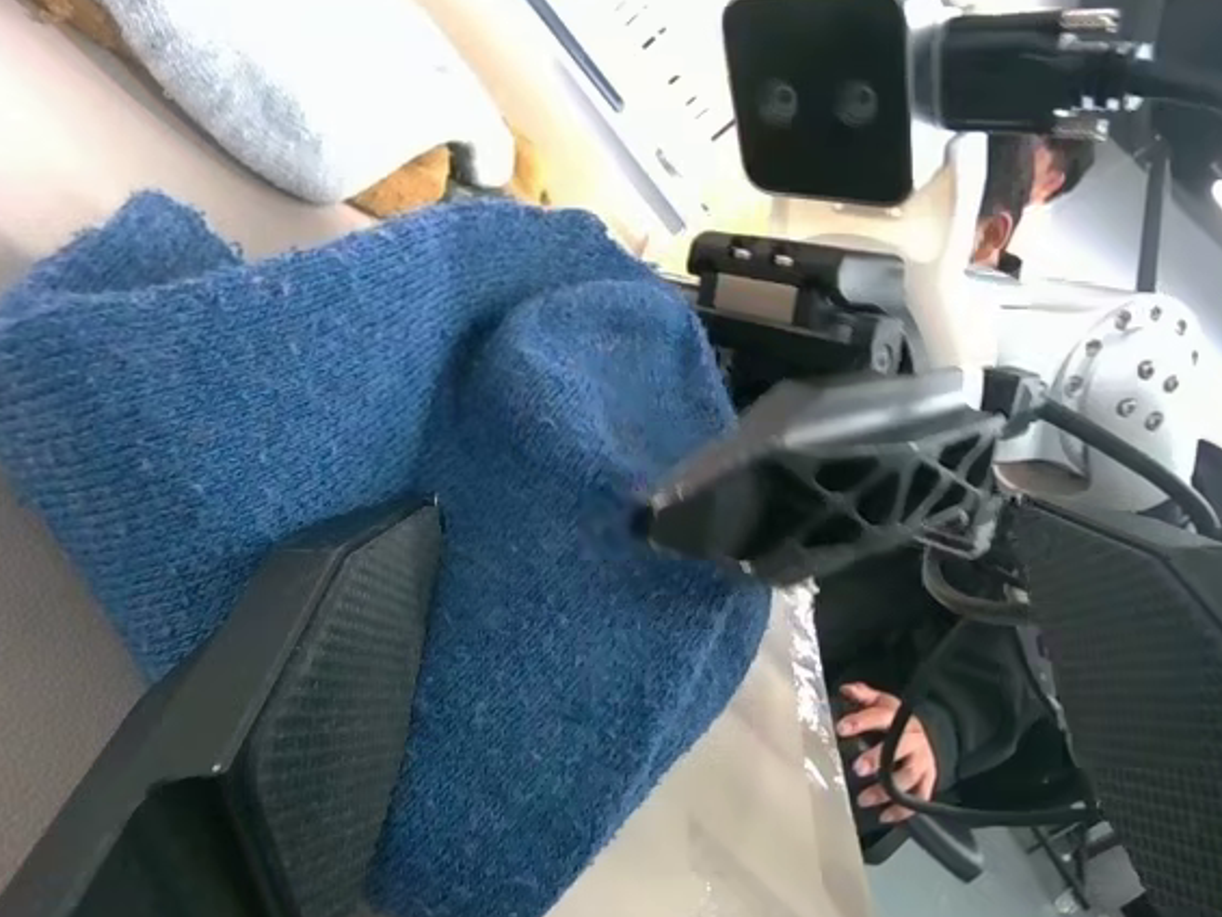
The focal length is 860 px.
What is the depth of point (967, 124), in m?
0.141
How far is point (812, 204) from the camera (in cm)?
16.9
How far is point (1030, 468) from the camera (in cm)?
24.3
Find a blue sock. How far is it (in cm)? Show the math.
Pixel: (455, 500)
Endpoints: (130, 202), (680, 753)
Size in pixels = √((680 - 130)² + (753 - 202)²) = 779 px
True size ≈ 9.3 cm
Distance from the camera = focal length · true size / size in pixels = 860 · 9.3 / 779 = 10.3 cm
